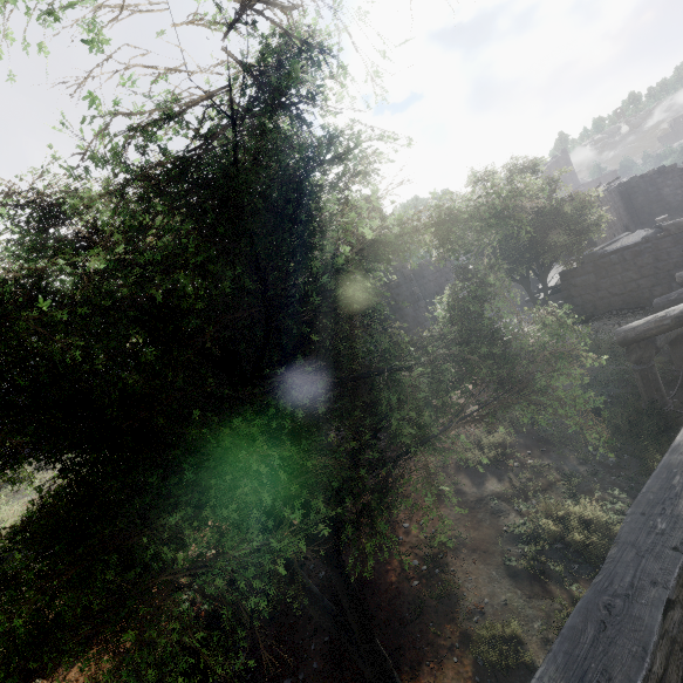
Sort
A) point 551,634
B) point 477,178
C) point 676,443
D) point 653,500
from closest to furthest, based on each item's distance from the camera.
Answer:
point 653,500 < point 676,443 < point 551,634 < point 477,178

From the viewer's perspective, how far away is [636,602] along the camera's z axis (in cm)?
216

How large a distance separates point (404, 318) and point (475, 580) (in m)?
15.7

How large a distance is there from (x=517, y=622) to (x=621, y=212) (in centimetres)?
3264

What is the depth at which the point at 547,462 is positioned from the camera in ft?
26.2

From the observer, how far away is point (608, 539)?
6.17 meters

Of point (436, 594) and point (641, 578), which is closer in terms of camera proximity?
point (641, 578)

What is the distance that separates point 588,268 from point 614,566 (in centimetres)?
1650

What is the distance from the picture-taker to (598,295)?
15.9 meters

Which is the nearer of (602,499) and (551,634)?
(551,634)

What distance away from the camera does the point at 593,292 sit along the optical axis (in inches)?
630

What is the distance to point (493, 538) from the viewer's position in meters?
6.70

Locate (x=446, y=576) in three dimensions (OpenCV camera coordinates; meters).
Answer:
(1.71, 3.84, 6.26)

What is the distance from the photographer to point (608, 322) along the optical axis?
1484 centimetres

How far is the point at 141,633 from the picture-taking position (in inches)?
78.0

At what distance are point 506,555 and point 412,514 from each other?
1.92 m

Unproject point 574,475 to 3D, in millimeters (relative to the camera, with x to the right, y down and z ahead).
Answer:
(4590, 2625, 7566)

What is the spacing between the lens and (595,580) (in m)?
2.42

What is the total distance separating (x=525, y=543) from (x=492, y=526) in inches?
24.0

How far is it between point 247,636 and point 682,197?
121ft

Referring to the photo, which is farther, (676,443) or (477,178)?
(477,178)

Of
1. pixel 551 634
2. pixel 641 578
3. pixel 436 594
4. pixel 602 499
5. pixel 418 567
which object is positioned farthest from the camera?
pixel 602 499

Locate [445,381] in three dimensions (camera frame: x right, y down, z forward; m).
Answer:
(1.05, 0.40, 3.82)
